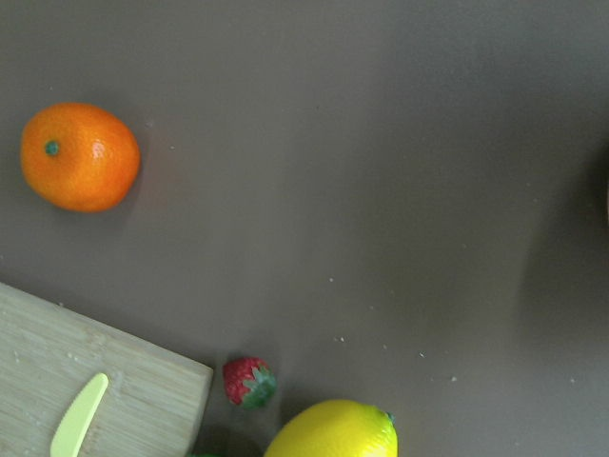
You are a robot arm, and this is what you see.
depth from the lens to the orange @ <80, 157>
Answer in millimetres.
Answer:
274
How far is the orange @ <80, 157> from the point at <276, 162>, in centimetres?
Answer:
12.4
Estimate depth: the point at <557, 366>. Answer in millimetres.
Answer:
265
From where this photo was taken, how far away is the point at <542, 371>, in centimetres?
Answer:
26.6
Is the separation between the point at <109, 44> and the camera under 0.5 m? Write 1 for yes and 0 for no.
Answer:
1
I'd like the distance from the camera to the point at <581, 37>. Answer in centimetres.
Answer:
26.0
